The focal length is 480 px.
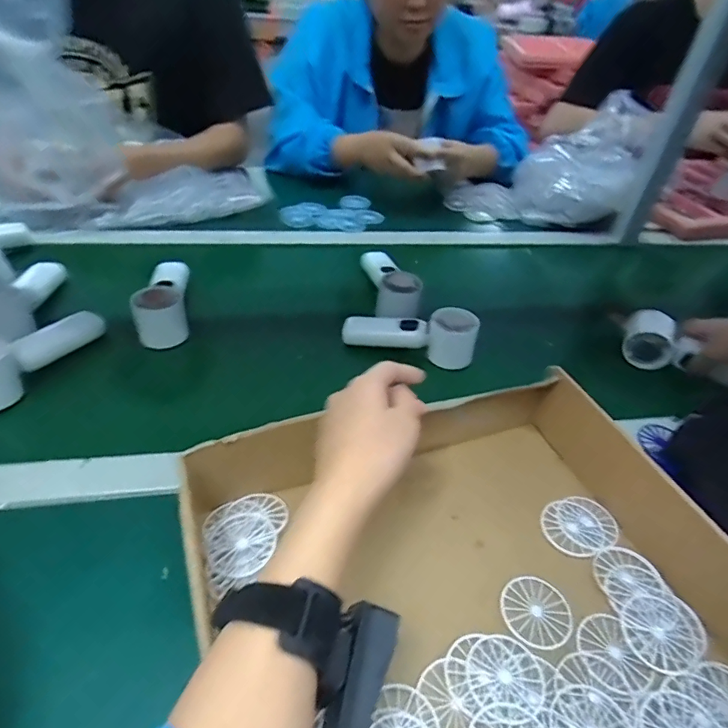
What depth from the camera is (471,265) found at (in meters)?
0.83

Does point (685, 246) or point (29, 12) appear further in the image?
point (685, 246)

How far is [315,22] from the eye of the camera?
0.94 metres

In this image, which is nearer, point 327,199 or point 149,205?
point 149,205

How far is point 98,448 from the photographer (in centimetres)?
59.5

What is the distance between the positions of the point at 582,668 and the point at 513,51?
1754 mm

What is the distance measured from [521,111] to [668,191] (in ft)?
2.60

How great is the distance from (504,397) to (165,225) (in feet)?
2.04

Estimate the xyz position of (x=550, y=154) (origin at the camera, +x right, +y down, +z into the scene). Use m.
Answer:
(0.364, -0.408, 0.937)

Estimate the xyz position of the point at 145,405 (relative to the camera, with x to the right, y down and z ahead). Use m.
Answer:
(-0.285, 0.055, 0.628)

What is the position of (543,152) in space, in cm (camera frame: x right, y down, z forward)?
(35.3, -41.7, 94.7)

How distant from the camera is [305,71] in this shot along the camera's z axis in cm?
97.5

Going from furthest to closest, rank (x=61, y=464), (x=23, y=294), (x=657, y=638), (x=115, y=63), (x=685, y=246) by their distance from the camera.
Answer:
(x=685, y=246), (x=115, y=63), (x=23, y=294), (x=61, y=464), (x=657, y=638)

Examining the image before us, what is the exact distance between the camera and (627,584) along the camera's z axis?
376mm

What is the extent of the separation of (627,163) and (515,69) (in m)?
0.94

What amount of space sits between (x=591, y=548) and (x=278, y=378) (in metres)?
0.44

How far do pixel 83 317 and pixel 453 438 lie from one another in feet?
1.42

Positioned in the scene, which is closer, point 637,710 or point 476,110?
point 637,710

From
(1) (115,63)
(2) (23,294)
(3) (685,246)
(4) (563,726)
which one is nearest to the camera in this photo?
(4) (563,726)

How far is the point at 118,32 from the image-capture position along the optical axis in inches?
32.48

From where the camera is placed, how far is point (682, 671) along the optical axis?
0.33 meters

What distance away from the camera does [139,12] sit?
2.706 feet

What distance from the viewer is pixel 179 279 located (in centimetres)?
61.6
